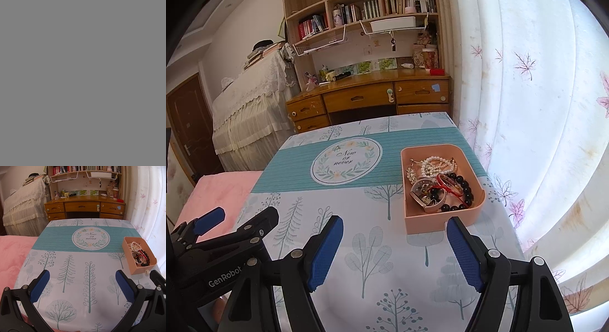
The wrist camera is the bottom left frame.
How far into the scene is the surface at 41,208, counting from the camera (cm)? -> ~104.2 centimeters
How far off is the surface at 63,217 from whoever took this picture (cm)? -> ~111.5 centimeters
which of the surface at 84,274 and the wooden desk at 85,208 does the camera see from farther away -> the wooden desk at 85,208
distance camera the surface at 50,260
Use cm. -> ~32.0 centimeters
